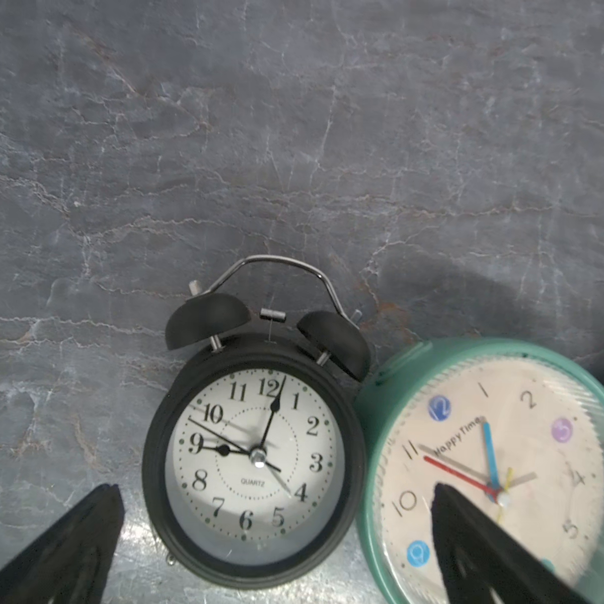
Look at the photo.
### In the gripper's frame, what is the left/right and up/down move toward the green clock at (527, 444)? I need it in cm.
11.0 cm right, 3.0 cm down

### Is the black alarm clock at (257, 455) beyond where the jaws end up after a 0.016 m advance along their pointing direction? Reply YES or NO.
YES

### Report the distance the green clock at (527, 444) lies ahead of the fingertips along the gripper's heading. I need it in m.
0.044 m

